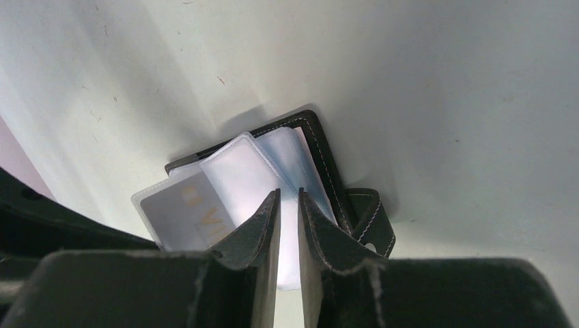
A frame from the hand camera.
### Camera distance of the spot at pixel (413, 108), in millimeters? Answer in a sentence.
Measured from the camera, the spot at pixel (413, 108) is 105 millimetres away.

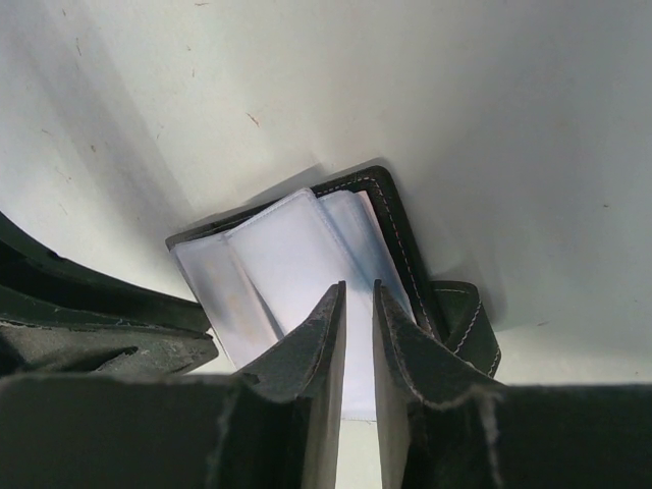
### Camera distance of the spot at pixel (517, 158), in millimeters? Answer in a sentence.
Measured from the camera, the spot at pixel (517, 158) is 106 millimetres away.

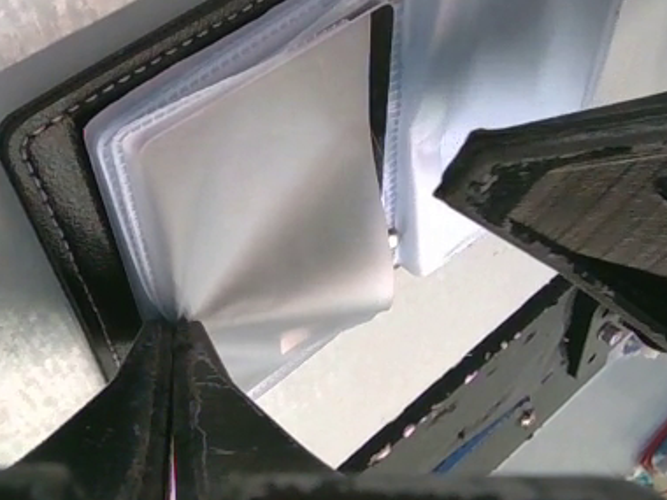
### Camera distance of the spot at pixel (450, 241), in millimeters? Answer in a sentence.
Measured from the camera, the spot at pixel (450, 241) is 206 millimetres away.

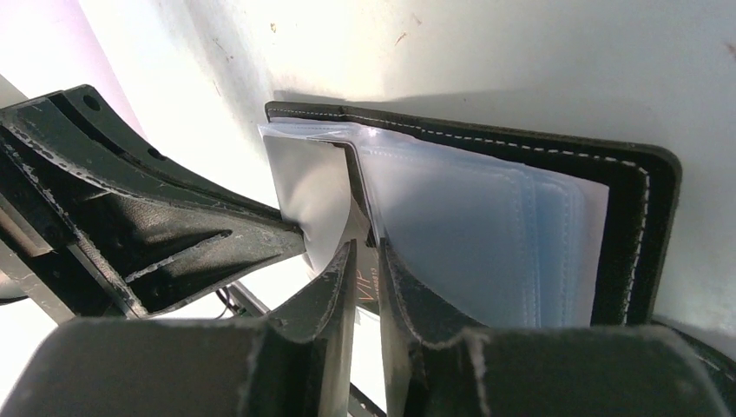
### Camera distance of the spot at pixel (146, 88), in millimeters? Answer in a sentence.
Measured from the camera, the spot at pixel (146, 88) is 434 millimetres away.

